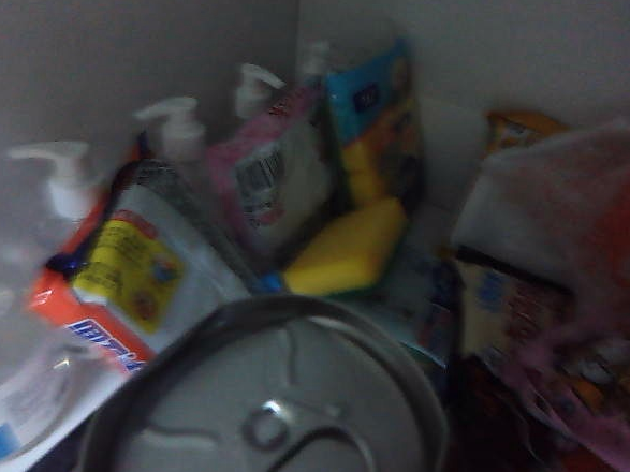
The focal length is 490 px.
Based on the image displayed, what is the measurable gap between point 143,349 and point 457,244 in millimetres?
269

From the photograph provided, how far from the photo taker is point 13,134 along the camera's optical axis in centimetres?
27.8

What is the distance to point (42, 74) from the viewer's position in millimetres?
281

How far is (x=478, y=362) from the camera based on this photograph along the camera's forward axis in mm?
309

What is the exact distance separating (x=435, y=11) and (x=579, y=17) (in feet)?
0.382

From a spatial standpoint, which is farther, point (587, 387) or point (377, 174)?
point (377, 174)

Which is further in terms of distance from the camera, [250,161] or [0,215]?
[250,161]

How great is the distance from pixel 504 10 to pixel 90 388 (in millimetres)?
412

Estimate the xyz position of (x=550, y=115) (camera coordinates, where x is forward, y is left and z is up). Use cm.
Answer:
(40.3, -19.6, 10.1)

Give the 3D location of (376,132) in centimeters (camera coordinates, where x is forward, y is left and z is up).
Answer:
(40.5, -5.1, 8.7)

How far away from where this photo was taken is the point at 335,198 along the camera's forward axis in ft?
1.411

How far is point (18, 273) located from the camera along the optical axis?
26.3 centimetres

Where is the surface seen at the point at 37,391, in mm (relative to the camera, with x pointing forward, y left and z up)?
(279, 155, -87)

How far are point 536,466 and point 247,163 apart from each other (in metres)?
0.256

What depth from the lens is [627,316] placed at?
28.9cm

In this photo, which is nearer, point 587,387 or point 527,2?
point 587,387

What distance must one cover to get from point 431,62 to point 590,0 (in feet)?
0.440

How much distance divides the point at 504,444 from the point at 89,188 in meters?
0.276

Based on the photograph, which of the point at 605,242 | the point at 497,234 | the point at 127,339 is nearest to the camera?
the point at 127,339

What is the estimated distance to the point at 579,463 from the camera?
0.242 meters

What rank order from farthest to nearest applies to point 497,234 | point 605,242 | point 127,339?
1. point 497,234
2. point 605,242
3. point 127,339

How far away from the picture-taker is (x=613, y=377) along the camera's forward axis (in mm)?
236

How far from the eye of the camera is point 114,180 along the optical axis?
28.7 centimetres
